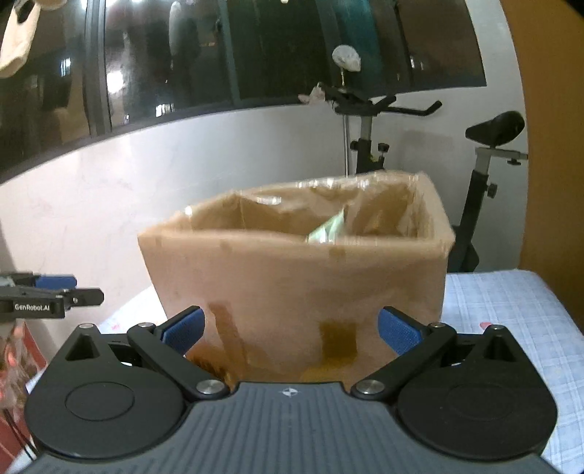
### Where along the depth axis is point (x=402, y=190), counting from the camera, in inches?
12.5

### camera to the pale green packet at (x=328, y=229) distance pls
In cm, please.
31.7

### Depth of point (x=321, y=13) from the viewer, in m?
1.394

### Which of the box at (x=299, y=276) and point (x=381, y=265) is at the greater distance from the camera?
box at (x=299, y=276)

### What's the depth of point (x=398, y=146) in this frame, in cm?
133.6

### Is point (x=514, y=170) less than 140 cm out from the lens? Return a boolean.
True

